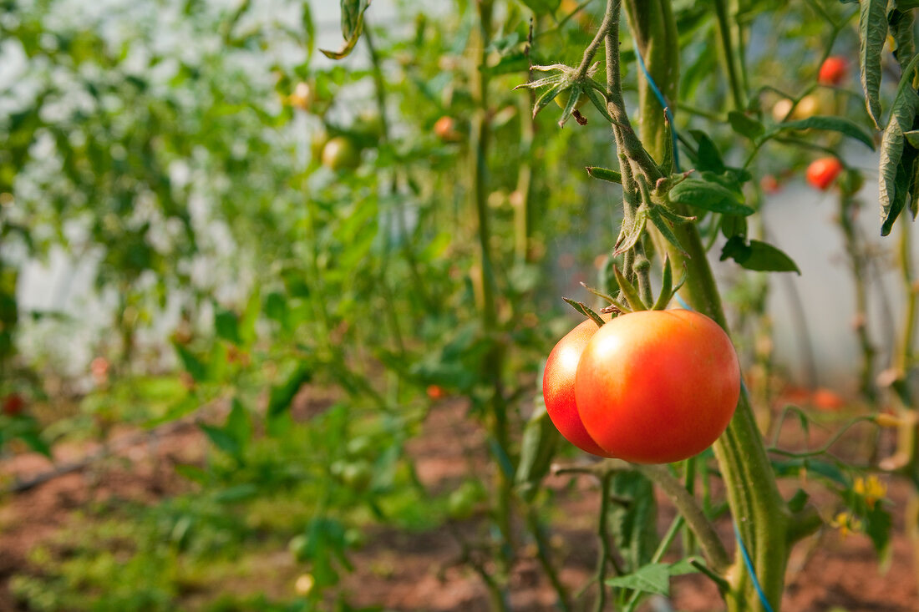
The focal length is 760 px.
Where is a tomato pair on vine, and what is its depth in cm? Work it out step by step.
Pixel: (643, 385)
Opposite edges: (544, 394), (738, 377)
Span in the image = √((738 − 544)² + (394 − 377)²) = 195 px
Real span ≈ 7.9 cm
Depth = focal length × real span ÷ span in the image = 760 × 7.9 ÷ 195 = 30.8 cm
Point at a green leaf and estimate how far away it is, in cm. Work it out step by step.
Pixel: (829, 127)
Opposite edges: (770, 129), (870, 134)
Span in the image = √((870 − 770)² + (134 − 129)²) = 100 px
Real span ≈ 5.5 cm
Depth = focal length × real span ÷ span in the image = 760 × 5.5 ÷ 100 = 41.8 cm
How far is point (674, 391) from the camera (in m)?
0.303
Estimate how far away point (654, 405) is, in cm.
30.4
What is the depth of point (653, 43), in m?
0.408
